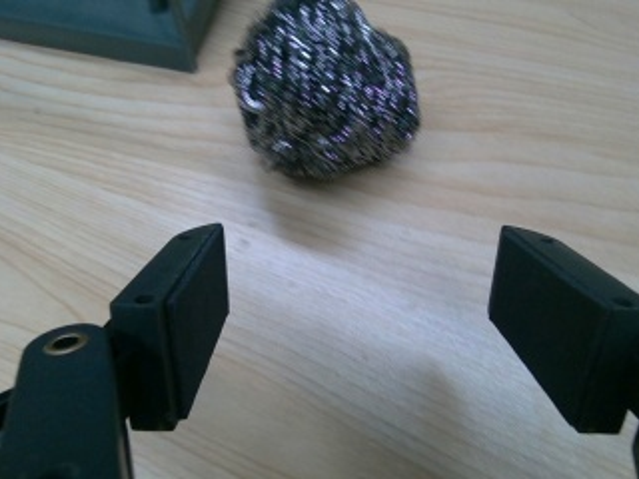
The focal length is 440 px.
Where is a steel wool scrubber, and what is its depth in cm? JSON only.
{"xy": [326, 84], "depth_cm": 12.4}
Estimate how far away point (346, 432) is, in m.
0.118
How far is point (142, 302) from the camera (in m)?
0.066
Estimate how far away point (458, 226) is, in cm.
15.2
